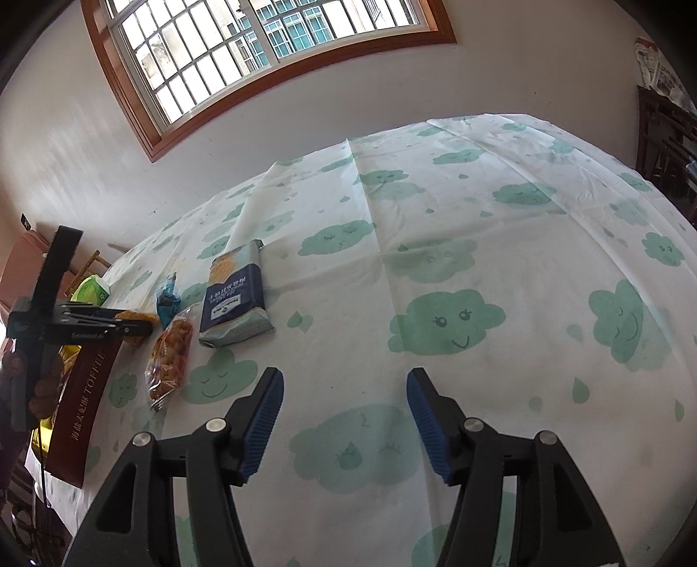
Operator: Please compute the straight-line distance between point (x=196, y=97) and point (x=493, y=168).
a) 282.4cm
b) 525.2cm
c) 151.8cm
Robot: c
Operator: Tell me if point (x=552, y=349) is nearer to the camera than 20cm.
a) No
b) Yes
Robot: b
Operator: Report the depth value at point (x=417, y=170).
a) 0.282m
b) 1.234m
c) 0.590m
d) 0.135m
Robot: a
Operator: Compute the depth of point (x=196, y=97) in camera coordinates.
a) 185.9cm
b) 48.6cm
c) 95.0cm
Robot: c
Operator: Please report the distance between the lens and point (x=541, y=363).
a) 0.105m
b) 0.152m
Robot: a
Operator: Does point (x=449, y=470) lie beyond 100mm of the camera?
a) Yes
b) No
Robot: b
